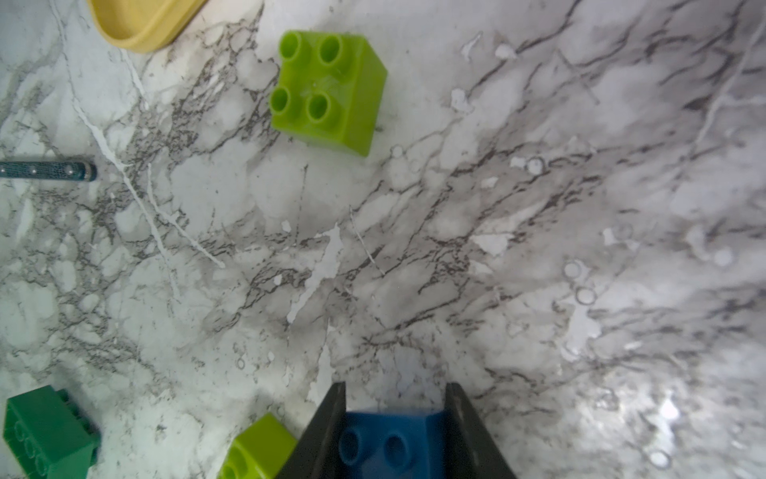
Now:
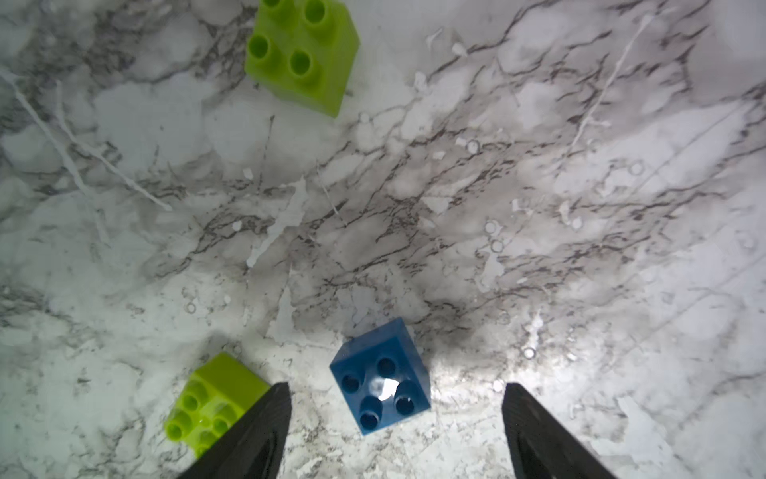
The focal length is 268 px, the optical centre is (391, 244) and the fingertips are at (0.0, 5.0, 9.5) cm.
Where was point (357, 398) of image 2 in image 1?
out of view
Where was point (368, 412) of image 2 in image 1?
out of view
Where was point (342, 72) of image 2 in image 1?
[368, 108]
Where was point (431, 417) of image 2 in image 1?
out of view
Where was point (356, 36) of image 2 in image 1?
[382, 67]
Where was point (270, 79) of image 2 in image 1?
[294, 129]
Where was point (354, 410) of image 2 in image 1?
out of view
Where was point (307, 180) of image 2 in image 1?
[341, 228]
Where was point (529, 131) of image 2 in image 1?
[619, 134]
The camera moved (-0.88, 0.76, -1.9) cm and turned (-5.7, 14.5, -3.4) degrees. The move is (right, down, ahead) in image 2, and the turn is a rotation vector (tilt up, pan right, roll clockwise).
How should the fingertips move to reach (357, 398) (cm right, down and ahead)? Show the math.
Match in image 1: out of view, so can't triangulate
Estimated depth ~ 10.4 cm
Right of the camera ~ -1.3 cm
Down from the camera ~ 5.6 cm
From the fingertips = (right, down, depth) - fingertips = (-1.3, 5.6, 10.4) - (0.0, 5.0, 9.5) = (-1.3, 0.6, 0.9) cm
If I closed now, would that point be between the fingertips? maybe
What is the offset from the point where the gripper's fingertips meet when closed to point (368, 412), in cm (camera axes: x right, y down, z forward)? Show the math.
Match in image 1: out of view, so can't triangulate
Estimated depth ~ 10.2 cm
Right of the camera ~ -0.9 cm
Down from the camera ~ 6.0 cm
From the fingertips = (right, down, depth) - fingertips = (-0.9, 6.0, 10.2) - (0.0, 5.0, 9.5) = (-0.9, 1.0, 0.7) cm
If I closed now, would that point be between the fingertips? maybe
